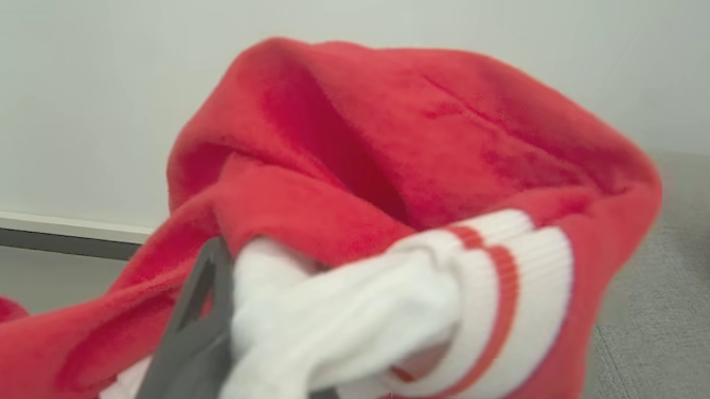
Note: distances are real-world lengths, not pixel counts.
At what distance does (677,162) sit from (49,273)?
83.8cm

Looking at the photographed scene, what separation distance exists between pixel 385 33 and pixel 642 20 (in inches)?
11.12

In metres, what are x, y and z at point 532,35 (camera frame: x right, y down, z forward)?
(0.199, -0.187, 0.647)

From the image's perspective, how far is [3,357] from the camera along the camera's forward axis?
0.332ft

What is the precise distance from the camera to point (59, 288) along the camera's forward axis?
2.415ft

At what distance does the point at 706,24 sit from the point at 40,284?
3.089 ft

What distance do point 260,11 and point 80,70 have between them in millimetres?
251

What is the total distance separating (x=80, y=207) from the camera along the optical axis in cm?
74.6

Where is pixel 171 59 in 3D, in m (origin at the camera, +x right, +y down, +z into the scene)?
(-0.231, -0.179, 0.635)

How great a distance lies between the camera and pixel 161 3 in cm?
60.0

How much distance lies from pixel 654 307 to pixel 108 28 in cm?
62.5

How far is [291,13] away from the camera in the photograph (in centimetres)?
61.8

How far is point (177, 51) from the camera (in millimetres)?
631

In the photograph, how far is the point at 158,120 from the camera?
2.223 feet

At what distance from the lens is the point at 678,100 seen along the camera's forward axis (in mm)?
695

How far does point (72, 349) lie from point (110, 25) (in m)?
0.61

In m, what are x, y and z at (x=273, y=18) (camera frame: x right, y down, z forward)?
(-0.096, -0.215, 0.619)

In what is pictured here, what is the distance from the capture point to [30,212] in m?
0.75
